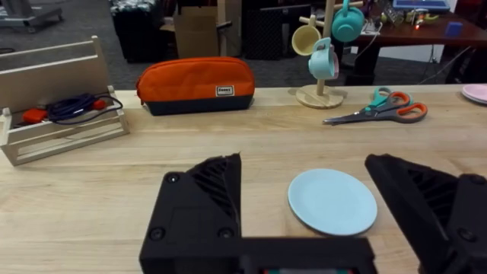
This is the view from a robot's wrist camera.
The estimated width of the light blue plate near (333, 201) is 4 inches.
Of the mug tree near (320, 89) and the light blue plate near (333, 201), the one sitting further away is the mug tree.
